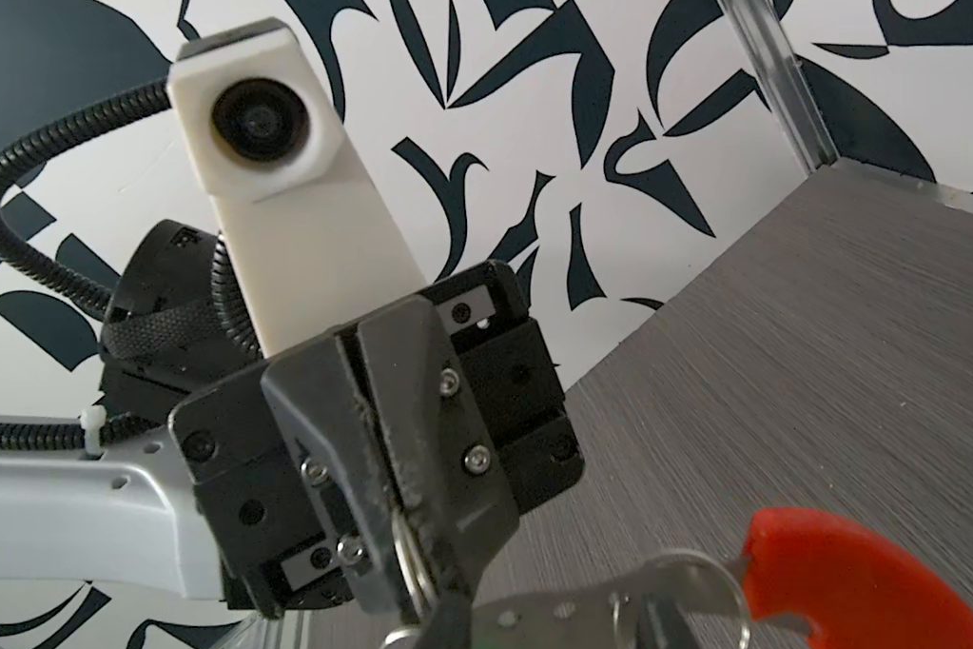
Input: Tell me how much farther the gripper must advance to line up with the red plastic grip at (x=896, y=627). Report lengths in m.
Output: 0.008 meters
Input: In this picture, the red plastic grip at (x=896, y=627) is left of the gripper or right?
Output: Right
